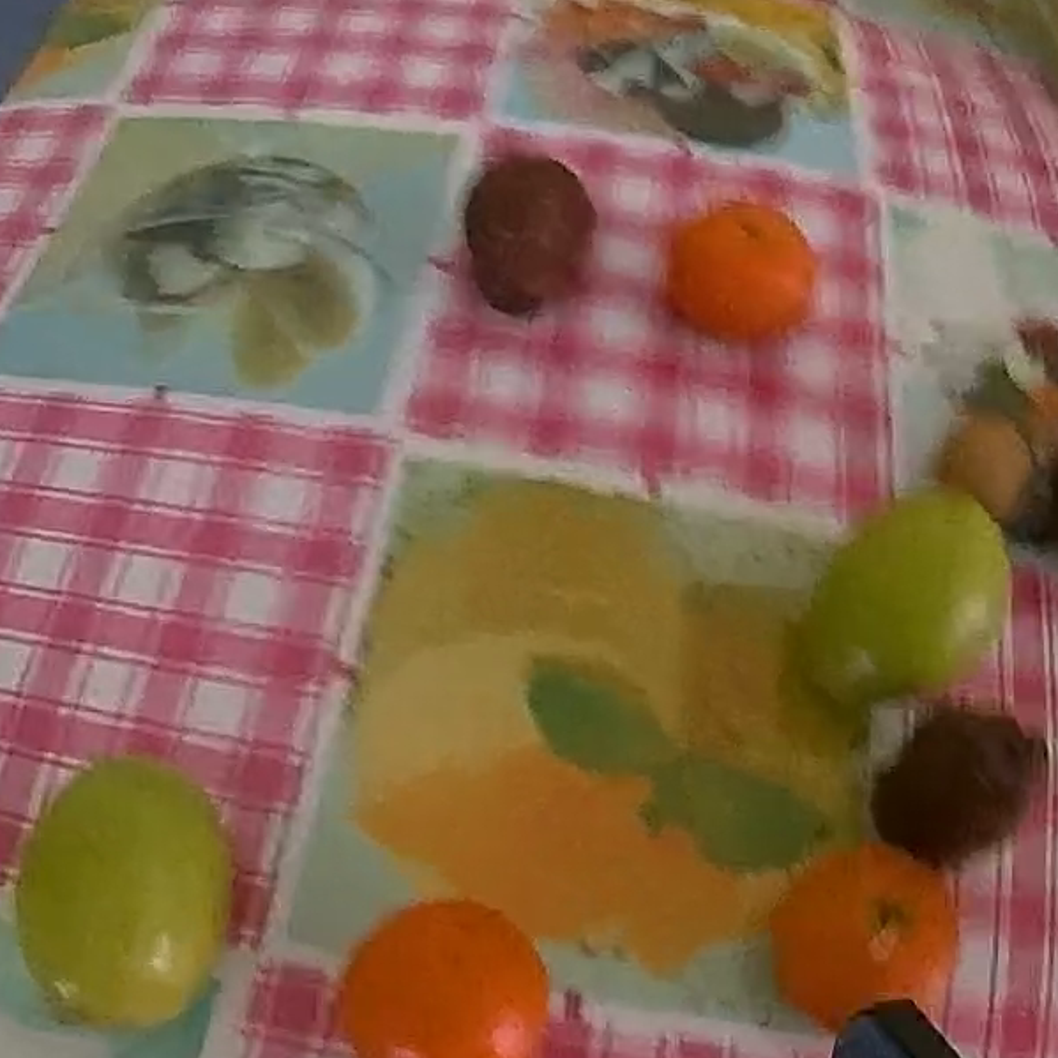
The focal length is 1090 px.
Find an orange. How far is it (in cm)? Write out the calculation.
Pixel: (444, 988)
Edges: (338, 1000), (548, 1000)
Apparent size = 548 − 338 = 210 px
Actual size ≈ 3.6 cm
Distance from the camera = focal length × actual size / apparent size = 1090 × 3.6 / 210 = 18.7 cm
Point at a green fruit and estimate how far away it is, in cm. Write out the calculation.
Pixel: (120, 869)
Edges: (114, 1026), (132, 758)
Apparent size = √((132 − 114)² + (1026 − 758)²) = 269 px
Actual size ≈ 4.8 cm
Distance from the camera = focal length × actual size / apparent size = 1090 × 4.8 / 269 = 19.4 cm
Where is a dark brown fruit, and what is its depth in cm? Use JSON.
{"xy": [532, 223], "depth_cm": 24.9}
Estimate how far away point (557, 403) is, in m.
0.26
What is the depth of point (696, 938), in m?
0.20
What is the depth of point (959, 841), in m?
0.18
